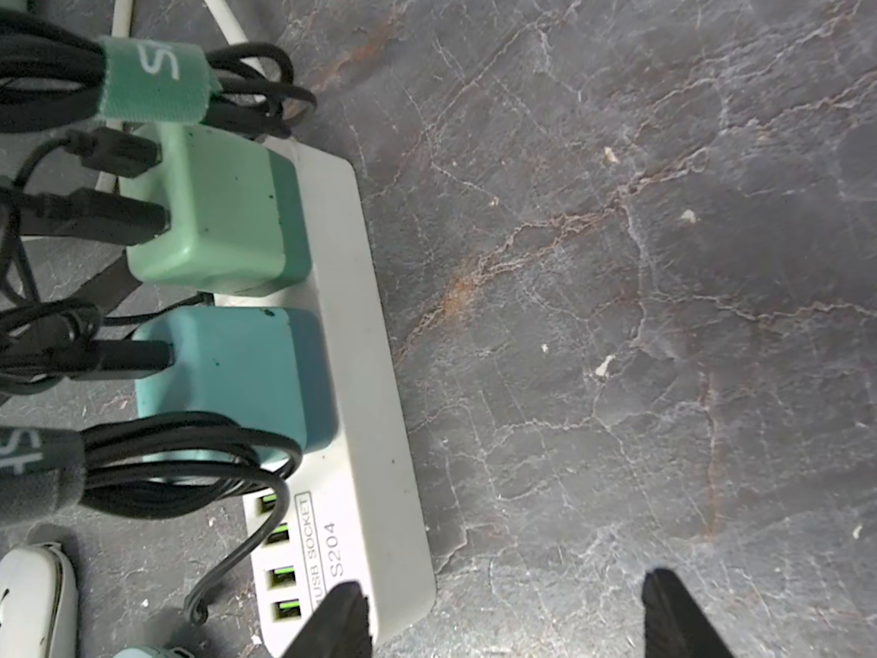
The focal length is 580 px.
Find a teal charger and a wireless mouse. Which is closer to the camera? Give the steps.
Teal charger: pixel (251, 366), depth ~ 15.6 cm
Wireless mouse: pixel (26, 629), depth ~ 27.0 cm
Compare the depths: 15.6 < 27.0
Closer: teal charger
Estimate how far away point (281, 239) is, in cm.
17.7
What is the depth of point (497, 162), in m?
0.198
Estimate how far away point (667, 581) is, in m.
0.090
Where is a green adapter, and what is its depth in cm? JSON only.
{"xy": [228, 246], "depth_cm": 15.8}
